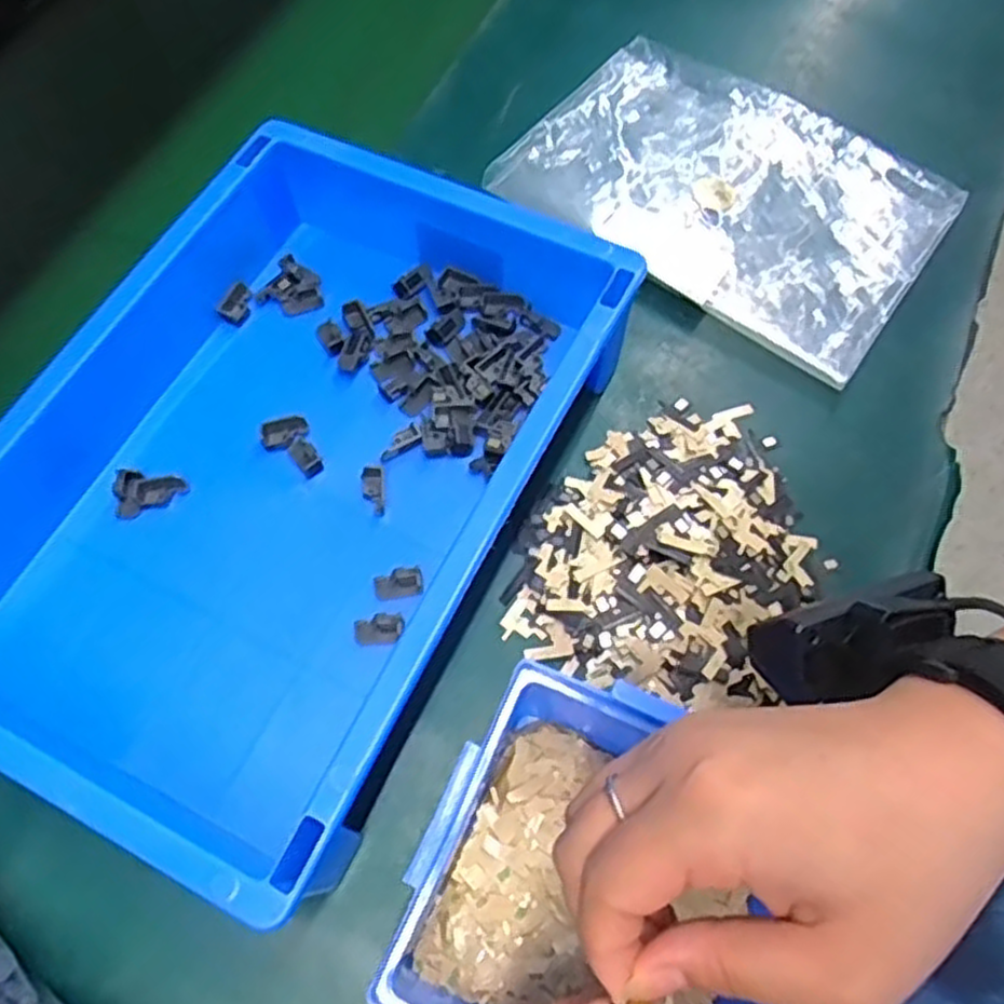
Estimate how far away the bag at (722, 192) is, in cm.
46.9
